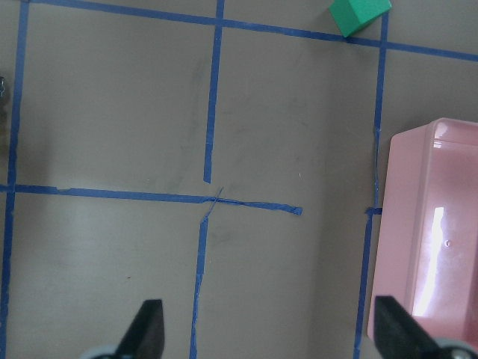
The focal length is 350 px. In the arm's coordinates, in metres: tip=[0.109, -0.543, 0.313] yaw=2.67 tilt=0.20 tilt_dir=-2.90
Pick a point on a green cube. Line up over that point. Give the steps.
Green cube: at (352, 15)
Going straight down, the gripper lands at: (217, 229)
Error right in the picture ≈ 0.174 m
Error up in the picture ≈ 0.274 m
Picture right, in the arm's axes = (cos(yaw), sin(yaw)) = (cos(2.67), sin(2.67)) = (-0.891, 0.454)
Picture up, in the arm's axes = (-sin(yaw), cos(yaw)) = (-0.454, -0.891)
Move = error right × picture right + error up × picture up = 0.174 × (-0.891, 0.454) + 0.274 × (-0.454, -0.891) = (-0.279, -0.165) m
New position = tip + move = (0.109, -0.543) + (-0.279, -0.165) = (-0.170, -0.708) m
Length of the move = √((-0.279)² + (-0.165)²) = 0.324 m
Lined up before the move (within 0.02 m)? 0.324 ≥ 0.02, so no
